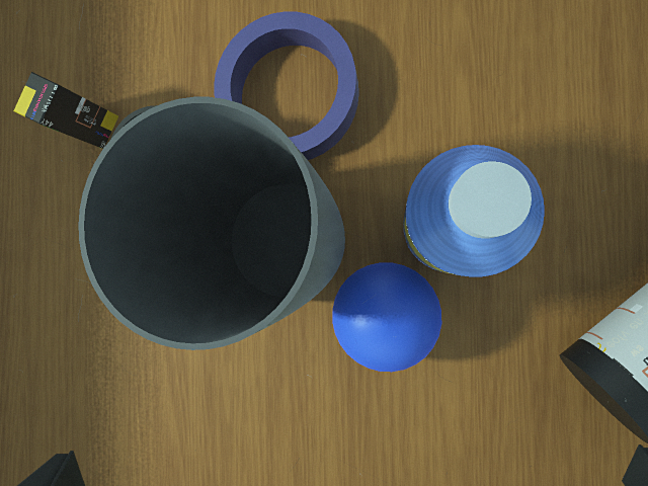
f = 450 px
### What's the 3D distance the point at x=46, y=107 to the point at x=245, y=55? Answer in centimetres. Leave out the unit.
13.5

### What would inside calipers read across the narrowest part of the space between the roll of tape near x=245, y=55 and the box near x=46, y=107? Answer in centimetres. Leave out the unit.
8.9

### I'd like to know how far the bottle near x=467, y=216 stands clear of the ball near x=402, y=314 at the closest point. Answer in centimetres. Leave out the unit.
0.8

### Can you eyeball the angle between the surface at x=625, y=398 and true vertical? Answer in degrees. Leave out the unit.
77

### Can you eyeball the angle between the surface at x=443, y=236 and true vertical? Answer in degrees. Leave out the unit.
36

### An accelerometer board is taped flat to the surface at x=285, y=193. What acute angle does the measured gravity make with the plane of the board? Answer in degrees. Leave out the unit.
90

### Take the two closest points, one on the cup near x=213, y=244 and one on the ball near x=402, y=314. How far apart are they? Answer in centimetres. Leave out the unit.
0.8

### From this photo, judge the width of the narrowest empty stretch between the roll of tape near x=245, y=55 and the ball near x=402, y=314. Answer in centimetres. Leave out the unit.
8.8

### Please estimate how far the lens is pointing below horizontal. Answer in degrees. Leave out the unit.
81

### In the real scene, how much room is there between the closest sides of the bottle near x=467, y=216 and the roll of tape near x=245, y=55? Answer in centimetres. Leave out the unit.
6.7

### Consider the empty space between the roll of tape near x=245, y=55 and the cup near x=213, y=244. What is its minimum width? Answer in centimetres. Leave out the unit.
1.2

